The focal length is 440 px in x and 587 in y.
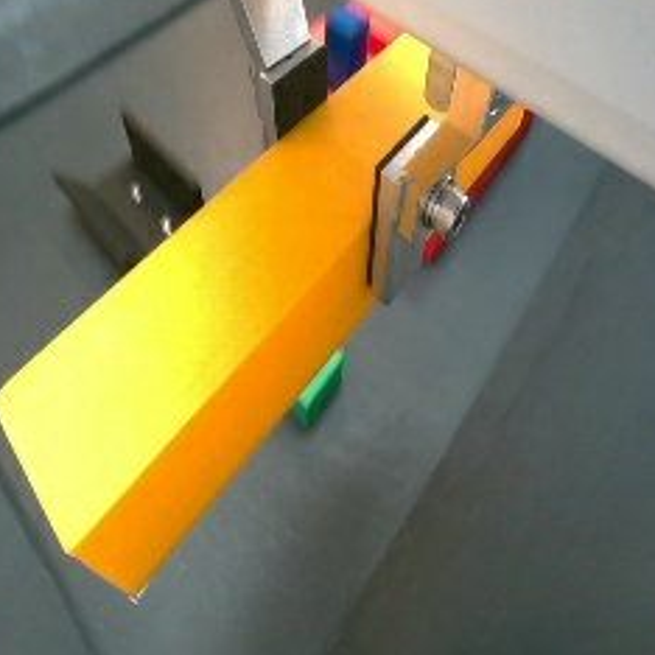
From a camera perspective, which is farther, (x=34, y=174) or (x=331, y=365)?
(x=34, y=174)

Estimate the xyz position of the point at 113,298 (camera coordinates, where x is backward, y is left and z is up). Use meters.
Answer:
(-0.121, 0.060, 0.006)

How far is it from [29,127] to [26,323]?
0.705ft

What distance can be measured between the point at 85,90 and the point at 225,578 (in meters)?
0.468

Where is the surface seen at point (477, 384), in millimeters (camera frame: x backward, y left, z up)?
(-377, -128, -37)

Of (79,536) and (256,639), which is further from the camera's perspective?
(256,639)

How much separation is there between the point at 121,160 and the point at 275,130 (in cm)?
39.3

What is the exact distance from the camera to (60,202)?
44.5cm

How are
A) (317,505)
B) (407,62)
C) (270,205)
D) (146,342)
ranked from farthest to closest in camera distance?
(317,505), (407,62), (270,205), (146,342)

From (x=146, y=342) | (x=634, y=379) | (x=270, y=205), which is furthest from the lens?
(x=634, y=379)

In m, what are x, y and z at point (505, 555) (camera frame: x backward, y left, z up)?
(-0.252, -0.102, -0.098)

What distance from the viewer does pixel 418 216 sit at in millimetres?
121

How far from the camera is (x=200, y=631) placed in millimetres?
292

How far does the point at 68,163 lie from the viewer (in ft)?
1.542

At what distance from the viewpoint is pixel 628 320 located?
1.032 ft

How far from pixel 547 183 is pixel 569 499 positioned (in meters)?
0.317

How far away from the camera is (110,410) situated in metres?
0.107

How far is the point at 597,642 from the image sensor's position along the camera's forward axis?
0.199m

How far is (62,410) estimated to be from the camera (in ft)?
0.351

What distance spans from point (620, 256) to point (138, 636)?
0.432 m

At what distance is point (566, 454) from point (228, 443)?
233 mm

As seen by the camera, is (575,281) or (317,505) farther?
(575,281)

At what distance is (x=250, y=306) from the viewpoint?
0.121 metres
